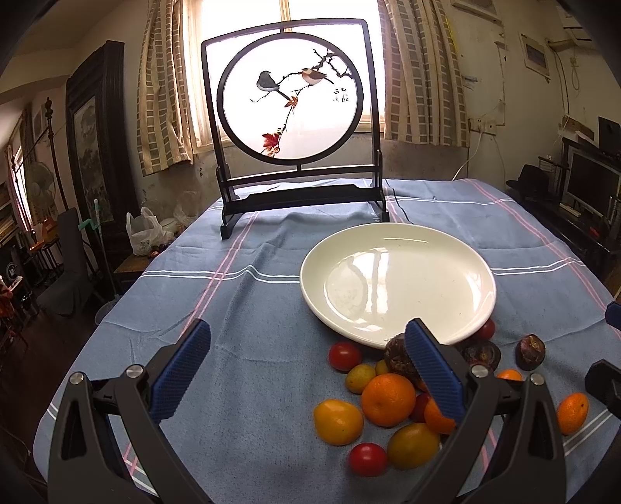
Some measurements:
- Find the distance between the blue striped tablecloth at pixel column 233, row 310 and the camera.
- Around 27.9 centimetres.
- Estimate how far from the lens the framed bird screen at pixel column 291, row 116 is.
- I'd say 42.7 centimetres.
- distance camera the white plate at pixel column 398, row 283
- Roughly 29.9 centimetres from the viewpoint.
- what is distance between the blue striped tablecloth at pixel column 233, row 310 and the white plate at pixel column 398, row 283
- ~21.5 centimetres
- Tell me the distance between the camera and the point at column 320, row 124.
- Roughly 43.8 centimetres.
